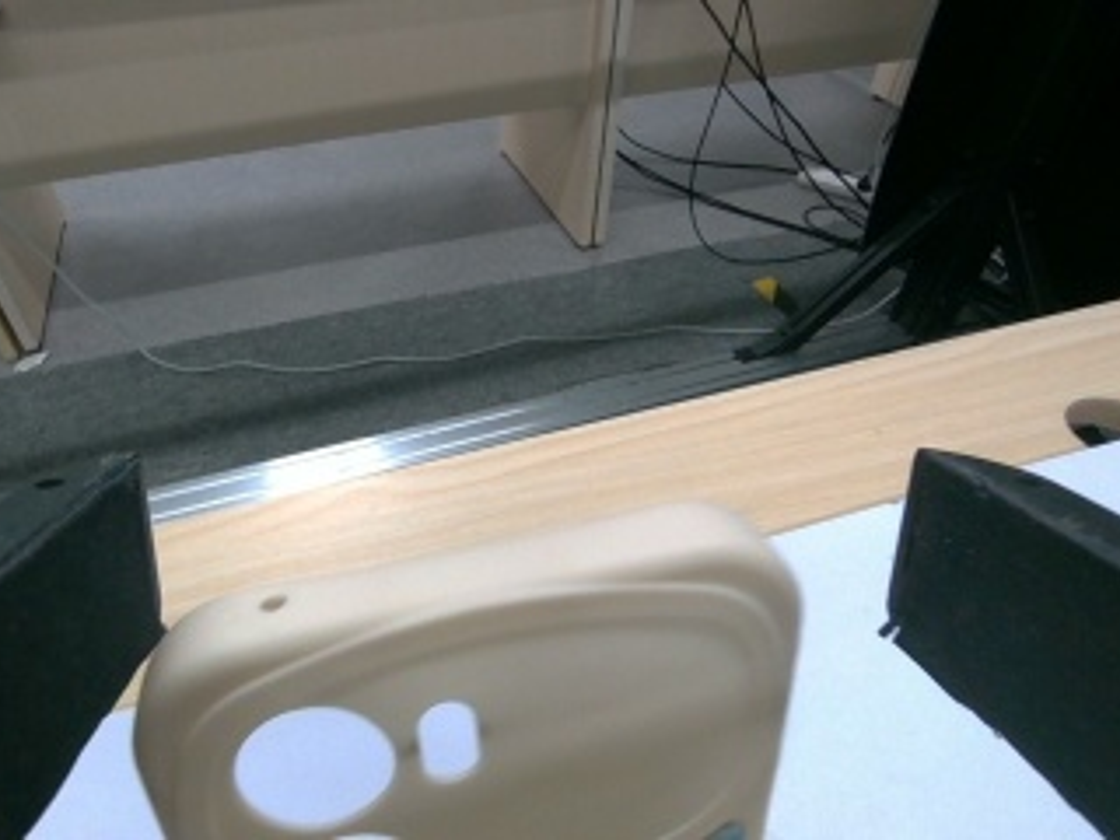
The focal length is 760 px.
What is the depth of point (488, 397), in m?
1.392
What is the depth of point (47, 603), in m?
0.069
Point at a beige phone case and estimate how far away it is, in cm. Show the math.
Location: (491, 698)
Edges: (145, 672), (792, 672)
Apparent size = 792 − 145 = 647 px
Physical size ≈ 7.7 cm
Depth = focal length × physical size ÷ apparent size = 760 × 7.7 ÷ 647 = 9.0 cm
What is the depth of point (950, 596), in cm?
8.2
